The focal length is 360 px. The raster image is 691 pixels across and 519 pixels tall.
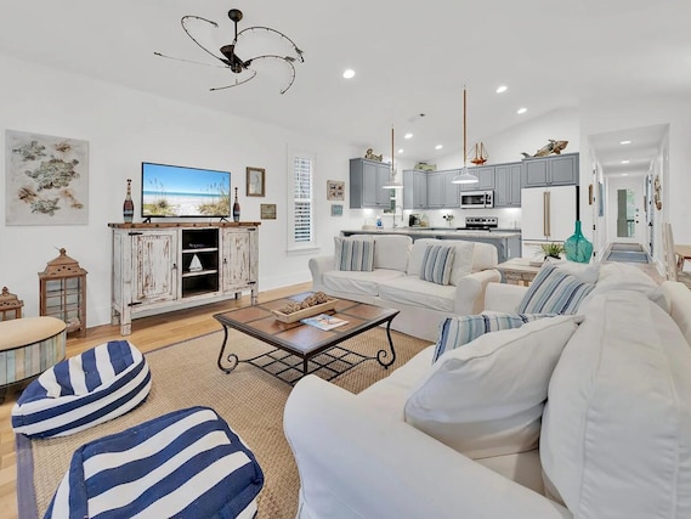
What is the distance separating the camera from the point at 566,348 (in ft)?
3.05

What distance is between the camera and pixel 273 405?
2.29m

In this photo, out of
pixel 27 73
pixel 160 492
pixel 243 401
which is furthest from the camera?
pixel 27 73

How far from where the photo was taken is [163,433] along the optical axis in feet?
4.93

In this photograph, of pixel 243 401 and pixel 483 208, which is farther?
pixel 483 208

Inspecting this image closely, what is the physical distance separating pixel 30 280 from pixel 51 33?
7.32ft

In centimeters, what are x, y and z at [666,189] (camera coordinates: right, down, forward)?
(523, -115, 607)

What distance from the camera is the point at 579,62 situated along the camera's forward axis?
4.53 metres

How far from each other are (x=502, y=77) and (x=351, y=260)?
3277 millimetres

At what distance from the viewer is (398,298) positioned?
3550mm

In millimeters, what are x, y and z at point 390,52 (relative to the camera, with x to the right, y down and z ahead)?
(488, -2265, 3990)

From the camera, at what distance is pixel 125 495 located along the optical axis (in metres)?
1.17

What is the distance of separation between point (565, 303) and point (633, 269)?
15.3 inches

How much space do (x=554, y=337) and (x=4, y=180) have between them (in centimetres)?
439

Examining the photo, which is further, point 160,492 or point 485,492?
point 160,492

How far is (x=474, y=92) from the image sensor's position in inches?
213

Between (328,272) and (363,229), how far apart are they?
129 inches

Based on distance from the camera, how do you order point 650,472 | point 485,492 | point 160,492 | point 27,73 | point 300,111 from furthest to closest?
point 300,111 > point 27,73 > point 160,492 > point 485,492 > point 650,472

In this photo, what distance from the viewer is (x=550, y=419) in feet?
2.65

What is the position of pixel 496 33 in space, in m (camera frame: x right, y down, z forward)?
(1.55, -2.33, 3.78)

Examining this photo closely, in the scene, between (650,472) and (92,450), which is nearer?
(650,472)

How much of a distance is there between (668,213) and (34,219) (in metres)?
8.28

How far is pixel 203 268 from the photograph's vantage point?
4.48 metres
